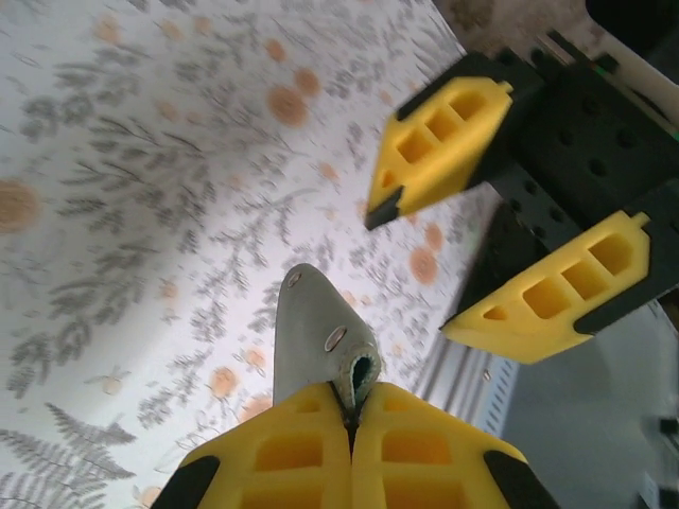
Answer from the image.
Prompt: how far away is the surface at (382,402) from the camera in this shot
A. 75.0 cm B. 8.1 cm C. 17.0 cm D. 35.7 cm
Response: B

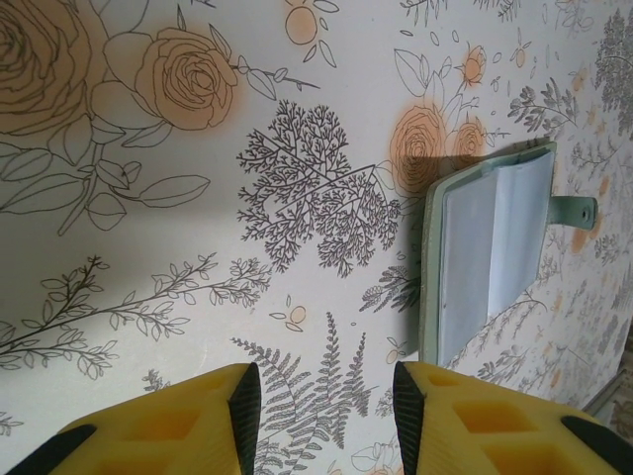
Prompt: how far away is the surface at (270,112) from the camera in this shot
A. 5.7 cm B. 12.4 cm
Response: B

